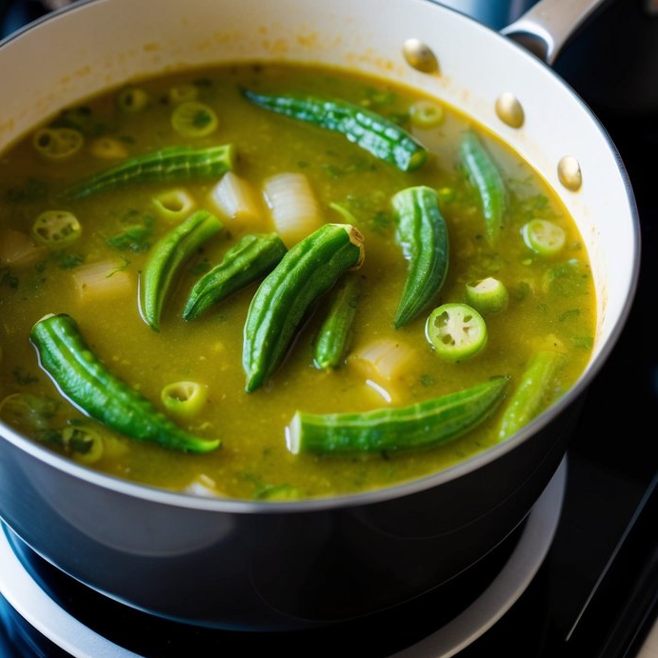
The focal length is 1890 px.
The physical length of the green okra pod at (x=396, y=422) comes to roughly 6.6 cm.
From the viewpoint of this photo, the green okra pod at (x=396, y=422) is 57.2 cm away.
